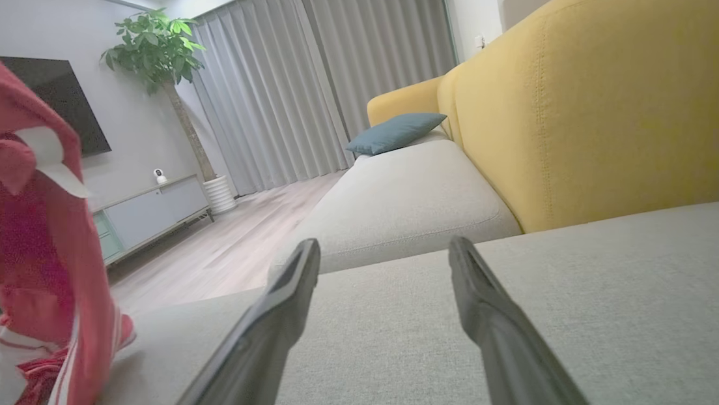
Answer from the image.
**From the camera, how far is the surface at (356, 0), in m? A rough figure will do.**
3.45 m

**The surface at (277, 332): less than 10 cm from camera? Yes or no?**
yes

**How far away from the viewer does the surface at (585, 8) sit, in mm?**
440 mm

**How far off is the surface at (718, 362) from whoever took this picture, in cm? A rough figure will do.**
18 cm

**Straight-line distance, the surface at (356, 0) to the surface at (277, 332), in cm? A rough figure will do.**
399 cm

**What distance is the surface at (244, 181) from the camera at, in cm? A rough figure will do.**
428 cm

